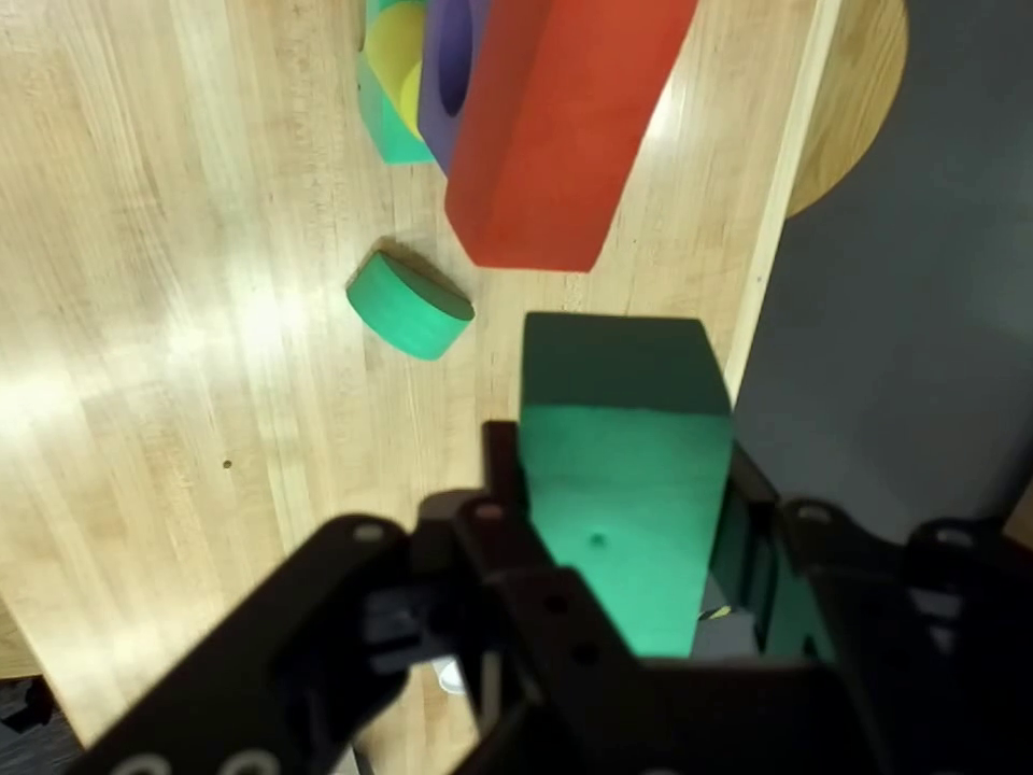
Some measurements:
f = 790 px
Q1. Taking horizontal pixel position as a number rising toward the right, does the green straight-faced block at column 620, row 506 score lower than the green half-round block at column 411, row 310?
A1. No

Q2. If I drag the green half-round block at column 411, row 310 straight away from the red rectangular block at column 567, row 130, which way does it move in the image, left or right?
A2. Left

